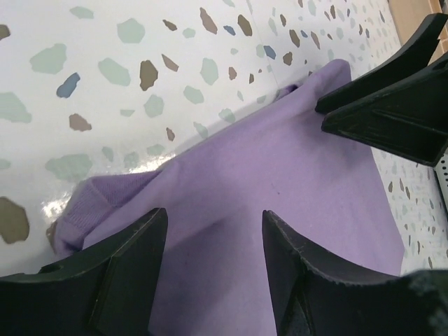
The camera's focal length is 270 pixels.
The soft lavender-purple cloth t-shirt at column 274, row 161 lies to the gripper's right.
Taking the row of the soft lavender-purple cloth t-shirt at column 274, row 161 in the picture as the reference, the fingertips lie below it.
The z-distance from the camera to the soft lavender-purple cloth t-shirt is 8.4 inches.
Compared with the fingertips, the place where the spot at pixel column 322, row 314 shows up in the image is lower.
